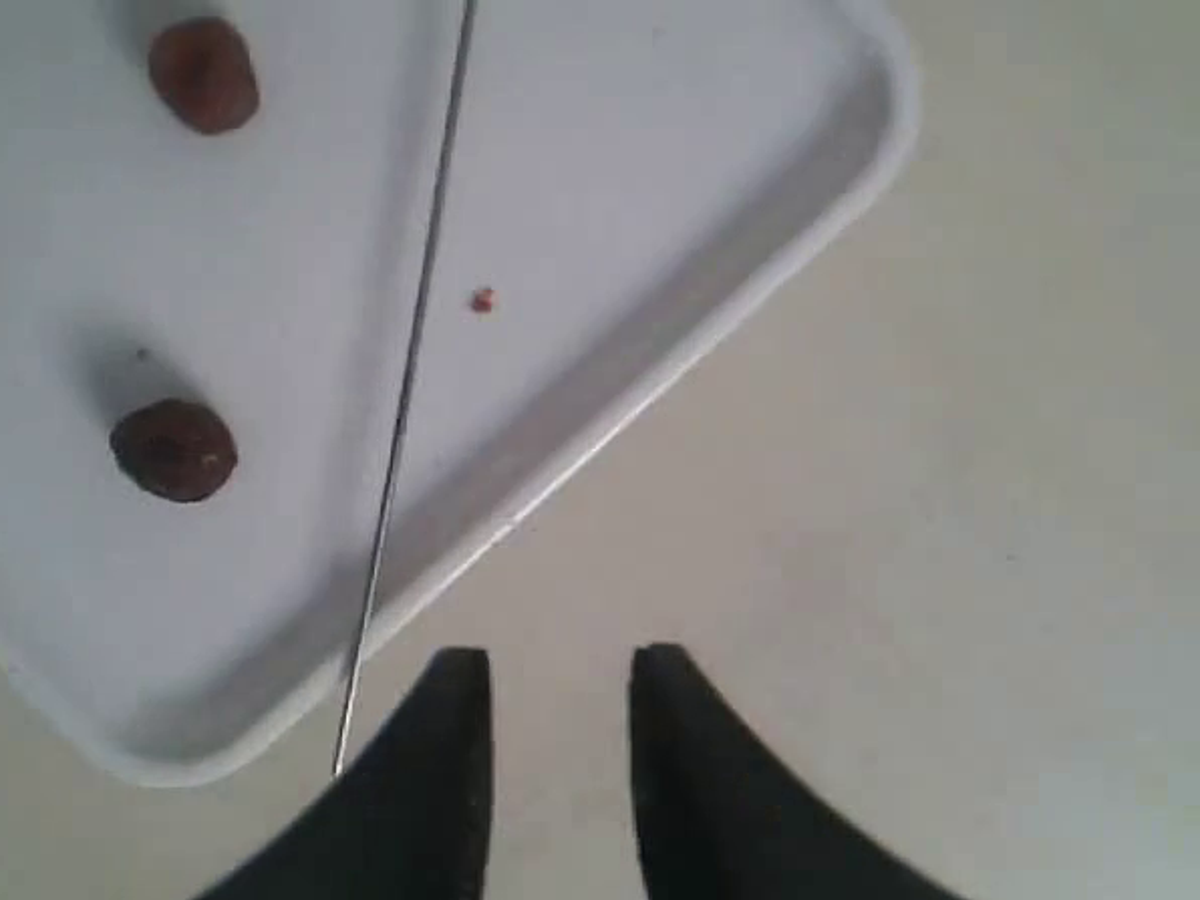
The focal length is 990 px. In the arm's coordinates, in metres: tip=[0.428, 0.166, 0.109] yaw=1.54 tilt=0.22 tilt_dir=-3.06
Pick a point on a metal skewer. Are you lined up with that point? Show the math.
Metal skewer: pixel (456, 95)
Where the gripper would land: (563, 517)
Gap right in the picture: about -0.027 m
Gap up in the picture: about 0.098 m
Picture right, in the arm's axes = (cos(yaw), sin(yaw)) = (cos(1.54), sin(1.54)) = (0.031, 1.000)
Picture up, in the arm's axes = (-sin(yaw), cos(yaw)) = (-1.000, 0.031)
Move = gap right * picture right + gap up * picture up = -0.027 * (0.031, 1.000) + 0.098 * (-1.000, 0.031) = (-0.099, -0.024) m
Target = tip + move = (0.428, 0.166) + (-0.099, -0.024) = (0.329, 0.142) m
Length of the move = sqrt((-0.099)^2 + (-0.024)^2) = 0.102 m
Lined up (within 0.02 m)? 0.102 >= 0.02, so no
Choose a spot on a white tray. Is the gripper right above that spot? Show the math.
White tray: pixel (661, 152)
Where the gripper would land: (563, 517)
Gap right in the picture: about 0.021 m
Gap up in the picture: about 0.087 m
Picture right, in the arm's axes = (cos(yaw), sin(yaw)) = (cos(1.54), sin(1.54)) = (0.031, 1.000)
Picture up, in the arm's axes = (-sin(yaw), cos(yaw)) = (-1.000, 0.031)
Move = gap right * picture right + gap up * picture up = 0.021 * (0.031, 1.000) + 0.087 * (-1.000, 0.031) = (-0.086, 0.024) m
Target = tip + move = (0.428, 0.166) + (-0.086, 0.024) = (0.342, 0.190) m
Length of the move = sqrt((-0.086)^2 + 0.024^2) = 0.089 m
Lined up (within 0.02 m)? 0.089 >= 0.02, so no
